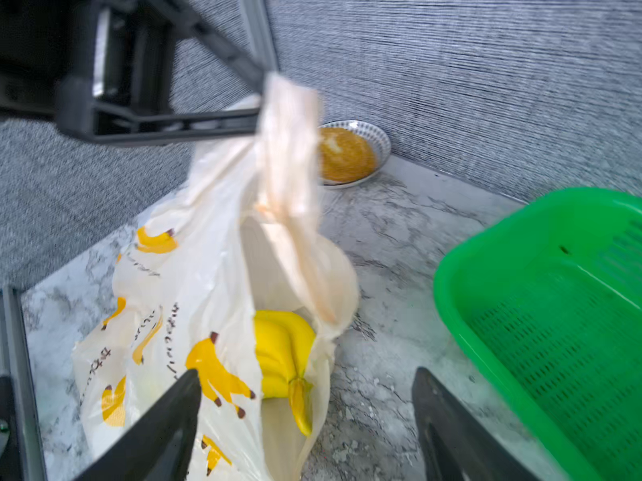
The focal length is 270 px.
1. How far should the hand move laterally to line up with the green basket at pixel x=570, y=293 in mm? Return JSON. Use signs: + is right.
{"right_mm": 333}
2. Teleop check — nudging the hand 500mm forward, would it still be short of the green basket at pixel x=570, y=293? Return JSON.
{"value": false}
